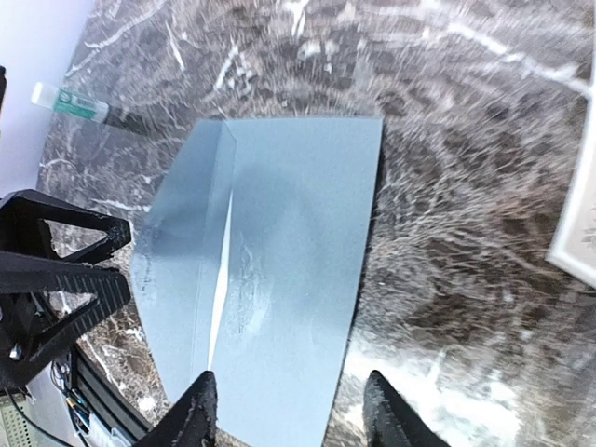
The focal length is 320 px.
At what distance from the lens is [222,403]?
19.6 centimetres

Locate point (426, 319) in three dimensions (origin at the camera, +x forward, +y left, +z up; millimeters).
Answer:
(142, -68, -47)

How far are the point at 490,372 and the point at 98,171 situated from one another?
0.379m

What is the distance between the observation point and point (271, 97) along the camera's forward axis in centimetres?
19.6

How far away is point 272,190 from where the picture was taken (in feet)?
0.613

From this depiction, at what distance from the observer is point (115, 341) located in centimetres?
26.9

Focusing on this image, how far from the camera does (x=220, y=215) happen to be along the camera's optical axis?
0.206 m

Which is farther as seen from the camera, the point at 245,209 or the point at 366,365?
the point at 245,209

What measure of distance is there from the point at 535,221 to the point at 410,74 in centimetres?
10.0

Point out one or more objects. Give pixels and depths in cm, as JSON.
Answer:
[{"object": "envelope", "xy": [279, 279], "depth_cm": 17.9}, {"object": "small white-and-green tube", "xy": [71, 102], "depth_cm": 26.7}]

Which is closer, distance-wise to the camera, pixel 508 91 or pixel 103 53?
pixel 508 91

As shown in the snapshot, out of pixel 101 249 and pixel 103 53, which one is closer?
pixel 101 249

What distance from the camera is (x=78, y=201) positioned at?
325 millimetres

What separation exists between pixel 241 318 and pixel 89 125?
0.314 metres

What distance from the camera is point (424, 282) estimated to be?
14.5 cm

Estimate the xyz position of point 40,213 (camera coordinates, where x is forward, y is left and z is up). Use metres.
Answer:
(0.148, 0.146, 0.006)

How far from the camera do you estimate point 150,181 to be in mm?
251

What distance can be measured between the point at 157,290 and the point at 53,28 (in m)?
0.559
